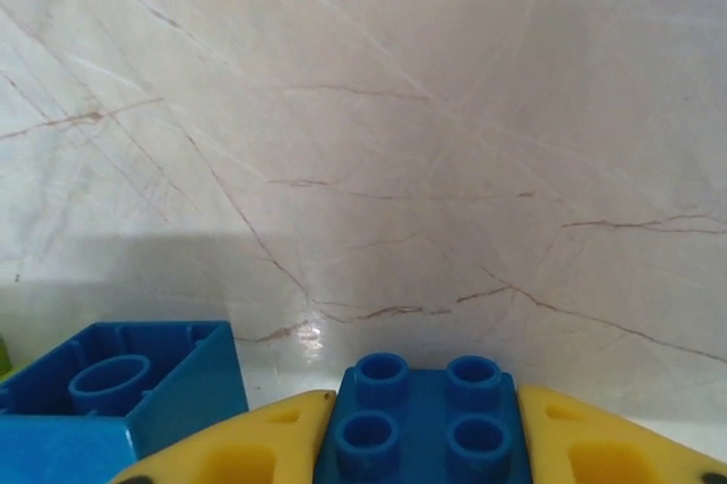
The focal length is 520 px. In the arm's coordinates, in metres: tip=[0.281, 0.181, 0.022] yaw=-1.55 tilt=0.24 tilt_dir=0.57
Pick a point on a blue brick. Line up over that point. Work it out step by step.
Blue brick: pixel (423, 440)
Spot straight below the gripper: (422, 419)
Offset right in the image ~ 0.001 m
Offset up in the image ~ 0.006 m (measured parallel to the ground, though from here the point appears below the landing spot)
Image right, in the arm's axes = (cos(yaw), sin(yaw)) = (cos(-1.55), sin(-1.55)) = (0.021, -1.000)
Image up, in the arm's axes = (-sin(yaw), cos(yaw)) = (1.000, 0.021)
Move = offset right * image right + offset up * image up = 0.001 * (0.021, -1.000) + 0.006 * (1.000, 0.021) = (0.006, -0.001) m
New position = tip + move = (0.281, 0.181) + (0.006, -0.001) = (0.287, 0.180) m
Distance to move = sqrt(0.006**2 + (-0.001)**2) = 0.006 m
Lined up before moving (within 0.02 m)? 0.006 < 0.02, so yes
